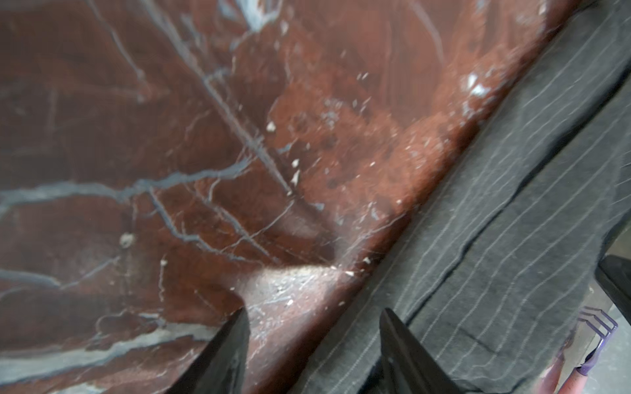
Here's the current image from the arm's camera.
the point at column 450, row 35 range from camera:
10.0 centimeters
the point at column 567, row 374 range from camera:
41.7 centimeters
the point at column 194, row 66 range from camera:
6.6 centimeters
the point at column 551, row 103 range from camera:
12.4 centimeters
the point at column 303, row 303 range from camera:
10.9 centimeters
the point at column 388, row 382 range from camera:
8.4 centimeters
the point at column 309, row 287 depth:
10.7 centimeters
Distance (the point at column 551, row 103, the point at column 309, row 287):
16.4 centimeters
